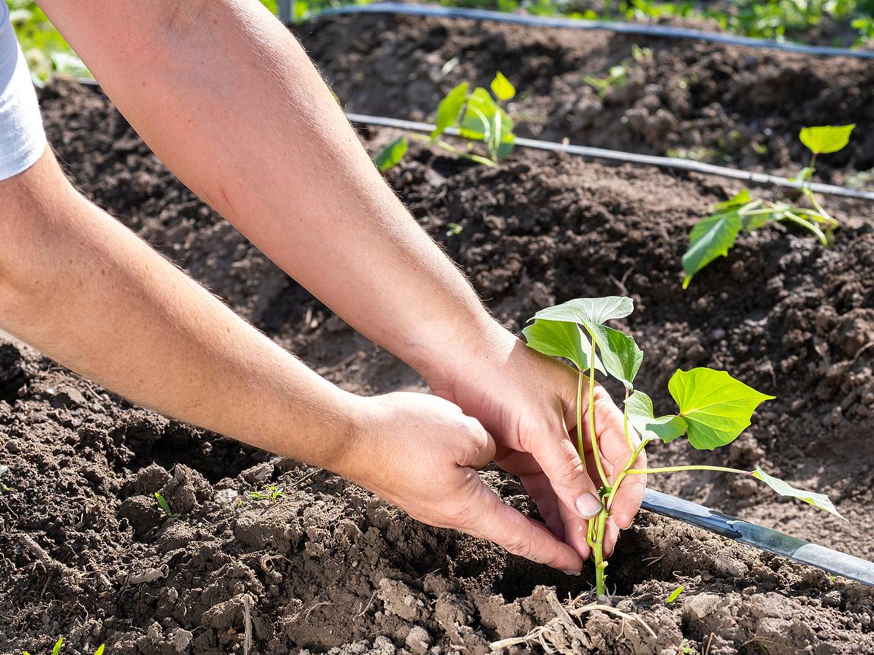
| distance from camera to the small plant sprout at (690,393) | 810 millimeters |
| the surface at (780,458) depth (from camera) | 1104 millimeters |
| the surface at (664,551) distance from lens | 889 millimeters |
| the surface at (371,428) depth (from camera) | 802 millimeters |
| measured depth of the surface at (819,302) | 1161 millimeters |
| direct distance the surface at (371,428)–the small plant sprout at (690,393) | 192 millimeters |
